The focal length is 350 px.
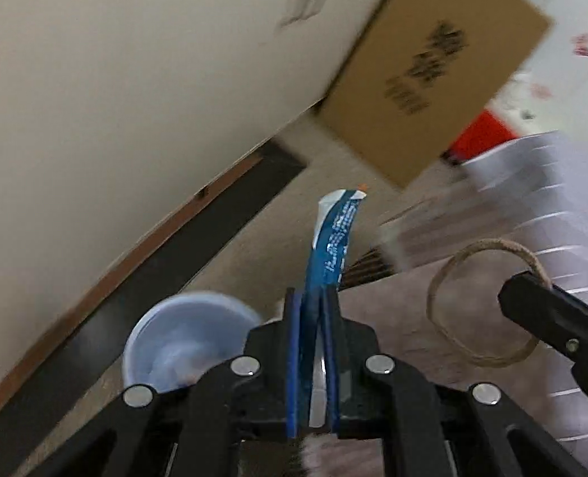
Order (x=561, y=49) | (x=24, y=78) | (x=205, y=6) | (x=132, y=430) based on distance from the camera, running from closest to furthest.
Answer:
1. (x=132, y=430)
2. (x=24, y=78)
3. (x=205, y=6)
4. (x=561, y=49)

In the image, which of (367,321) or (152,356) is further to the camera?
(152,356)

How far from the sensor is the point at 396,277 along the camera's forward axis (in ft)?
1.100

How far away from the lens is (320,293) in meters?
0.121

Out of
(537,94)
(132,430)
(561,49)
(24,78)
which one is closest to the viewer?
(132,430)

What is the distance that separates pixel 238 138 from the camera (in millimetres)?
821

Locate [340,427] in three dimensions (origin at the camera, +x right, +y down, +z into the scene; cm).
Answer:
(1.0, 4.3, 6.9)

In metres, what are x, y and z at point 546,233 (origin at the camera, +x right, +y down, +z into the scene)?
(0.183, 0.000, 0.202)

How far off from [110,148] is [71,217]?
0.408 ft

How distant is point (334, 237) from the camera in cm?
14.2

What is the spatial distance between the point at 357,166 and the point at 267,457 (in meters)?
0.992

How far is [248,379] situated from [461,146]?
1530mm

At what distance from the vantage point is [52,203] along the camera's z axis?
14.58 inches

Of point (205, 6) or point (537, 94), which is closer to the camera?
point (205, 6)

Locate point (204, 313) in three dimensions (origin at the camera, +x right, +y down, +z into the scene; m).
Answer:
(-0.153, 0.130, 0.569)

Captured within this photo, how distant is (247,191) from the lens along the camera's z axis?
996 millimetres

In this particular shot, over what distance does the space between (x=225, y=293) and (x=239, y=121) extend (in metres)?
0.411

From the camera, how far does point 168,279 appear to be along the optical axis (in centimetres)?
79.1

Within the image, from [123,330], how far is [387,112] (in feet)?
3.360

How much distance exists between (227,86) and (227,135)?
0.601ft

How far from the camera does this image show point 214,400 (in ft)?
0.229

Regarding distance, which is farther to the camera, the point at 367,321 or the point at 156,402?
the point at 367,321

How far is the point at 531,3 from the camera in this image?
60.1cm
